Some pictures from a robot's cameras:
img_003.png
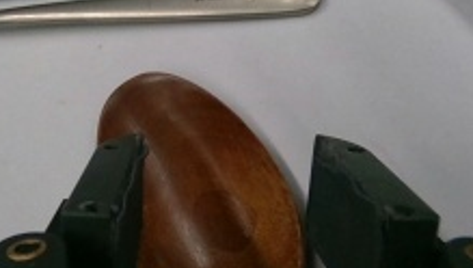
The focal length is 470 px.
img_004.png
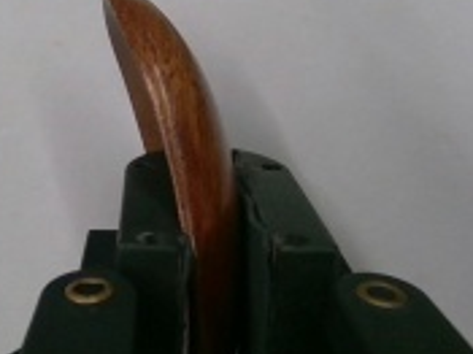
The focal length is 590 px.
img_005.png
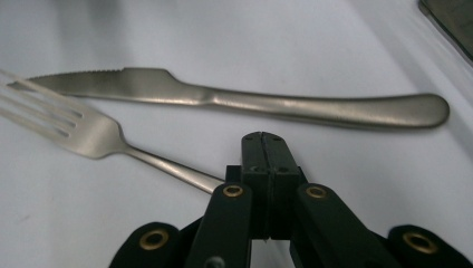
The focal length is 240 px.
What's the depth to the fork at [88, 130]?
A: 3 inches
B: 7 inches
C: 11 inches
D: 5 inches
D
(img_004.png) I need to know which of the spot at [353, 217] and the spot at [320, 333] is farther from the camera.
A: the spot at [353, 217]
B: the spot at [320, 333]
A
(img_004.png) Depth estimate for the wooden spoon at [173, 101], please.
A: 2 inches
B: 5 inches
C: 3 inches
C
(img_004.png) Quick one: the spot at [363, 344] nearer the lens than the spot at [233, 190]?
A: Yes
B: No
A
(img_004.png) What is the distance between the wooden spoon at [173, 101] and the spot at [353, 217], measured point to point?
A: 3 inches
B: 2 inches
B
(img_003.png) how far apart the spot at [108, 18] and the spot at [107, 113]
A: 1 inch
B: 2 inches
B
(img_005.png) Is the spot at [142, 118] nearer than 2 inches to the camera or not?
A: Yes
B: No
B
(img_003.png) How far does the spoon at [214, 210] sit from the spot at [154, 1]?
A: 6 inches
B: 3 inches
B
